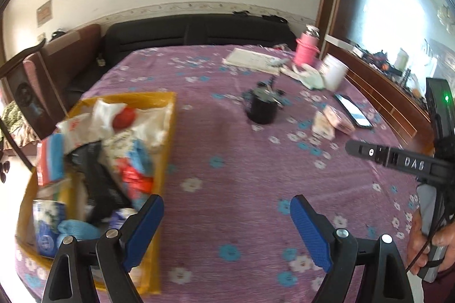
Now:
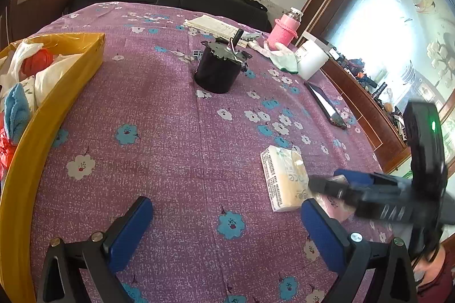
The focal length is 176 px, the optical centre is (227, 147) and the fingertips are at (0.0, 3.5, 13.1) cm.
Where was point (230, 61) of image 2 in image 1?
[271, 103]
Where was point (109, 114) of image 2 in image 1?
[201, 151]
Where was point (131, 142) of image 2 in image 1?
[221, 166]
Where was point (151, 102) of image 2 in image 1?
[225, 139]
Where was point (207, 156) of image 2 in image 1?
[267, 169]
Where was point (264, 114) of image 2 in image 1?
[301, 133]
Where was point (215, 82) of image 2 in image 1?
[263, 118]
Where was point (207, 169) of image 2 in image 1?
[269, 177]
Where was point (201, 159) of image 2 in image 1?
[264, 171]
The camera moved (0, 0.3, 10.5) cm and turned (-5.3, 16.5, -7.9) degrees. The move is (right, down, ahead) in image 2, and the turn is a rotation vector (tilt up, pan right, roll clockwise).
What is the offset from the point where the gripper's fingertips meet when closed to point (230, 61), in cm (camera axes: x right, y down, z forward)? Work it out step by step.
Same point in image 1: (271, 103)
Lens distortion: too large to triangulate
Depth ≈ 19.4 cm
Right of the camera ≈ 0.4 cm
Down from the camera ≈ -10.4 cm
Offset = (right, down, depth) - fingertips = (0.4, -10.4, 19.4) - (0.0, 3.5, 13.1) = (0.4, -13.9, 6.3) cm
If I closed now, would that point be between the fingertips? no
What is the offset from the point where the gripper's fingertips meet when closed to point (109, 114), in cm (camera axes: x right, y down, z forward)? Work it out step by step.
Same point in image 1: (201, 151)
Lens distortion: too large to triangulate
Depth ≈ 14.0 cm
Right of the camera ≈ -11.4 cm
Down from the camera ≈ -3.2 cm
Offset = (right, down, depth) - fingertips = (-11.4, -3.2, 14.0) - (0.0, 3.5, 13.1) = (-11.4, -6.7, 0.9) cm
If I closed now, would that point be between the fingertips? no
